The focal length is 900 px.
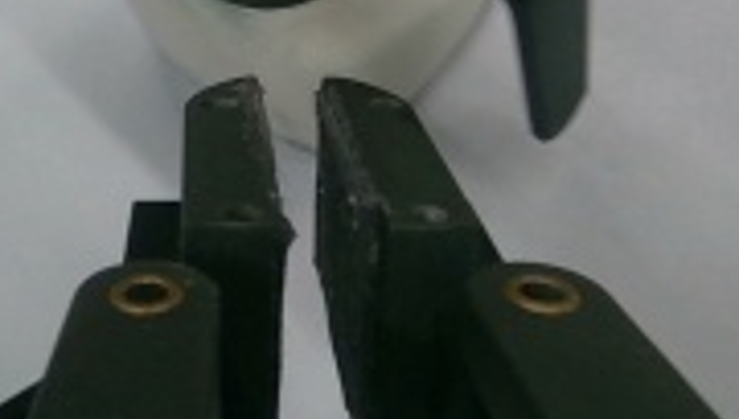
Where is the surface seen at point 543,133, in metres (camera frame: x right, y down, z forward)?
(0.033, -0.015, 0.181)

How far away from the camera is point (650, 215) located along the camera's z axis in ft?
0.646

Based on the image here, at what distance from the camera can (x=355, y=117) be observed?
10.1cm

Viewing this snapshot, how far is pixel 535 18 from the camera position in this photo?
0.147 meters

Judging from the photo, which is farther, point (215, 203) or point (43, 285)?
point (43, 285)

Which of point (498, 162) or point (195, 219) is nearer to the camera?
point (195, 219)

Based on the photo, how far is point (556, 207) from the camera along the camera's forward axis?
20.0 centimetres

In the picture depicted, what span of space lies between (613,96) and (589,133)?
0.011m

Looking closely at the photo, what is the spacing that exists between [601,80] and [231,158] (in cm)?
13.9

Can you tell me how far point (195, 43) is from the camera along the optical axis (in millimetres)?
193

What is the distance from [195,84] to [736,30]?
0.125 meters

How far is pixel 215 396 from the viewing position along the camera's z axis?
2.50 inches

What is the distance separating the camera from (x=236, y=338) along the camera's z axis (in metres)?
0.080

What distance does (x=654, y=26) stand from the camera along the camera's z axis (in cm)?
21.2

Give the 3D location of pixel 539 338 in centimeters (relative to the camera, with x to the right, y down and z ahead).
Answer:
(1.2, 0.9, 7.1)

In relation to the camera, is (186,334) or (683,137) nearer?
(186,334)

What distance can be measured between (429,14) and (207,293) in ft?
0.428

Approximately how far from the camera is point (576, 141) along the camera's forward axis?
0.671 ft

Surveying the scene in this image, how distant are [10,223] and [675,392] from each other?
184 millimetres

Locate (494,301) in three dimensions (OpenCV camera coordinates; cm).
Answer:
(1.0, 0.7, 7.5)

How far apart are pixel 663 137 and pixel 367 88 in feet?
0.355
